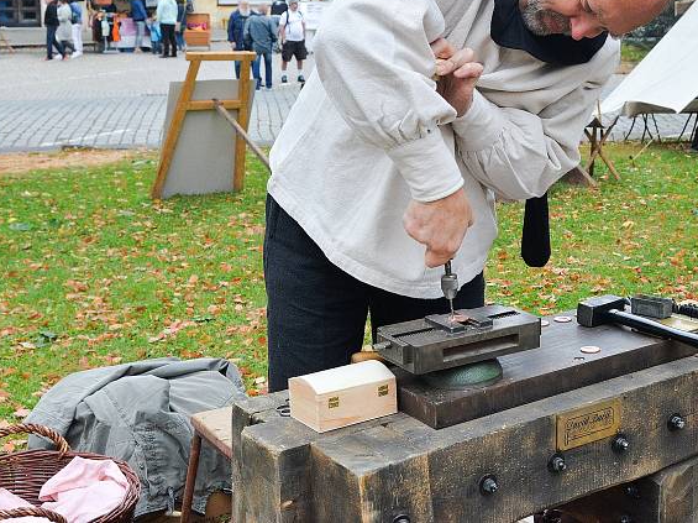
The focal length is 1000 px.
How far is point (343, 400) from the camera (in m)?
1.56
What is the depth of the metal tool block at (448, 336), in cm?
161.4
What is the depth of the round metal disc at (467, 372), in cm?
162.1
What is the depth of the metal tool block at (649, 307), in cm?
200.6
